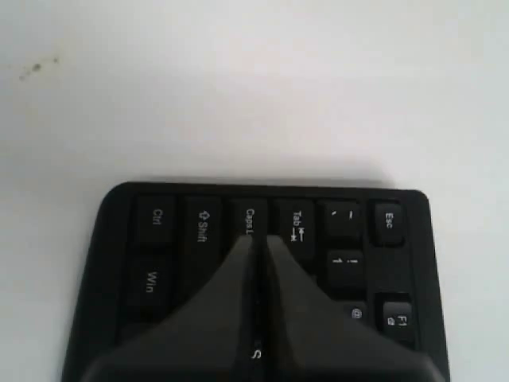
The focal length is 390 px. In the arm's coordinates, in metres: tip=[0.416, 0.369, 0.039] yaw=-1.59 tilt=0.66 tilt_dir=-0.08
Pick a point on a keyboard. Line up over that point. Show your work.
Keyboard: pixel (361, 242)
Going straight down, the gripper lands at: (249, 288)
Error right in the image: about 0.045 m
Error up in the image: about 0.019 m
Image right, in the arm's axes = (cos(yaw), sin(yaw)) = (cos(-1.59), sin(-1.59)) = (-0.019, -1.000)
Image up, in the arm's axes = (-sin(yaw), cos(yaw)) = (1.000, -0.019)
Move = error right * image right + error up * image up = 0.045 * (-0.019, -1.000) + 0.019 * (1.000, -0.019) = (0.018, -0.045) m
Goal = tip + move = (0.416, 0.369) + (0.018, -0.045) = (0.434, 0.324) m
Distance to move = sqrt(0.018^2 + (-0.045)^2) = 0.048 m
Lined up already (within 0.02 m)? 0.048 >= 0.02, so no
